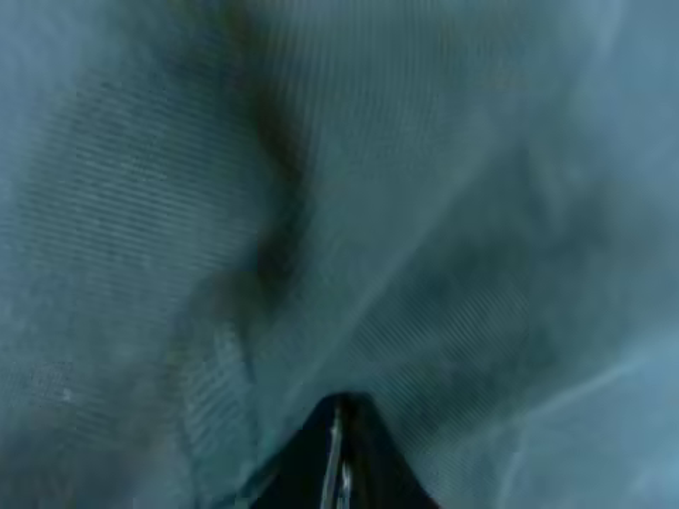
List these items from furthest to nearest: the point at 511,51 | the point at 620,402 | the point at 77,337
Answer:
1. the point at 620,402
2. the point at 511,51
3. the point at 77,337

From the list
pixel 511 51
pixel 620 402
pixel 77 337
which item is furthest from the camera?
pixel 620 402

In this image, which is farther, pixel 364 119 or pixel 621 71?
pixel 621 71

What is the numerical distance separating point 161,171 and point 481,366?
8.7 cm

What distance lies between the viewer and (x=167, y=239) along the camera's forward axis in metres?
0.083

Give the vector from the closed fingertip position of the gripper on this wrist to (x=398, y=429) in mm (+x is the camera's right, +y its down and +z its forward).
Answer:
(13, 8, 14)

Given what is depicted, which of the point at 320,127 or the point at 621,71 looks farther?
the point at 621,71

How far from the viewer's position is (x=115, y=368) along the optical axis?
84 mm

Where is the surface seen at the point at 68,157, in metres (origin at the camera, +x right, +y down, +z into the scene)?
(-0.044, -0.016, 0.076)

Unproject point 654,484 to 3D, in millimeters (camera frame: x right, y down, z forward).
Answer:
(103, 75, 145)

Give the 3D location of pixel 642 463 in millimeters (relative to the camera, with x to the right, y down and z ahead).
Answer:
(96, 66, 142)

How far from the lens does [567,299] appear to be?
0.122m

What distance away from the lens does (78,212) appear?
0.078 metres

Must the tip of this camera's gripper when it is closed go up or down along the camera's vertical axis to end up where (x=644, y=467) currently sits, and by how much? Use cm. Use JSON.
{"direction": "down", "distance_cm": 3.4}

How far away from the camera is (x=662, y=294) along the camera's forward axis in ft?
0.438

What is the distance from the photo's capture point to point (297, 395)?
0.317 feet

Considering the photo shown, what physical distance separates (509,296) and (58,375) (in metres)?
0.099

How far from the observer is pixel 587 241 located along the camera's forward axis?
12.1 centimetres

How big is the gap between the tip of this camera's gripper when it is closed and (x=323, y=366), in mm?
11

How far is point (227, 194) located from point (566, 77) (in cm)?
8.6

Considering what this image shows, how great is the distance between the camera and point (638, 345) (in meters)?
0.133

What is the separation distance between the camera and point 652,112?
120 mm

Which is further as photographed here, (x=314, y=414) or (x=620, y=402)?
(x=620, y=402)

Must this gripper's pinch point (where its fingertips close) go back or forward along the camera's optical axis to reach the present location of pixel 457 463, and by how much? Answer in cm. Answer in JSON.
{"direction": "forward", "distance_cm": 2.1}

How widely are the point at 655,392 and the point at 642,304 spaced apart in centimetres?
3.0
